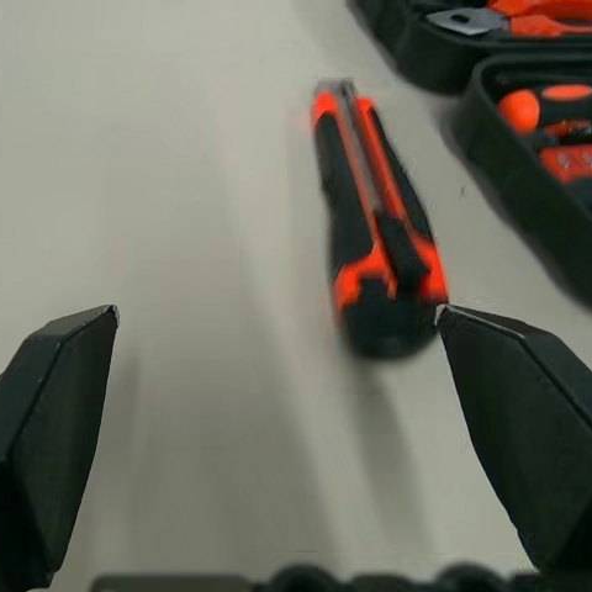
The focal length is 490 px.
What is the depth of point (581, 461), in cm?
6.1
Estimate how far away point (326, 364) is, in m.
0.14
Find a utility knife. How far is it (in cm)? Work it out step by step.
Position in the image: (378, 236)
Edges: (329, 223), (424, 212)
Span in the image = sqrt((424 - 329)^2 + (223 - 212)^2) = 96 px
Actual span ≈ 3.2 cm
Distance = focal length * actual span / span in the image = 490 * 3.2 / 96 = 16.3 cm
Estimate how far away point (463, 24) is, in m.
0.23
